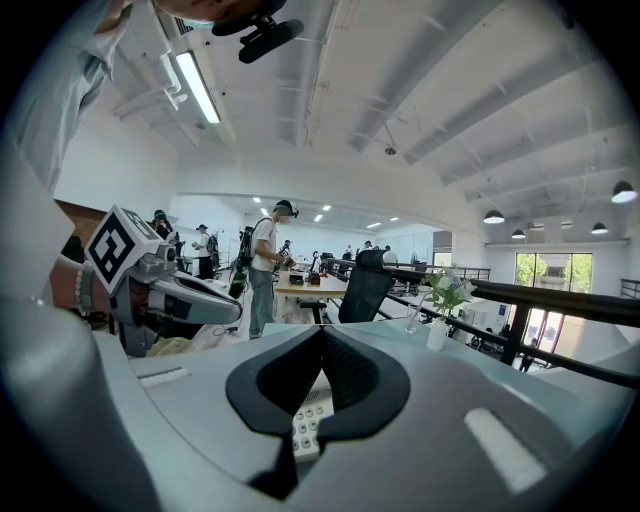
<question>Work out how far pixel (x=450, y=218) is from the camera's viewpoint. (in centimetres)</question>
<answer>374.4 centimetres.</answer>
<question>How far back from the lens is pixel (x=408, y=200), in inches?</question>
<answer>135.8 inches.</answer>
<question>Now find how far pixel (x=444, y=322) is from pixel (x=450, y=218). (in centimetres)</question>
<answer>491.9 centimetres.</answer>
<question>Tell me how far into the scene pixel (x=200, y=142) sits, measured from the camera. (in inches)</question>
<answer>92.8 inches.</answer>
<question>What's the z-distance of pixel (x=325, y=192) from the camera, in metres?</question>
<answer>3.036 metres.</answer>
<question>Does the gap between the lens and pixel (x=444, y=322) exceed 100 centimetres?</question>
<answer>No.</answer>
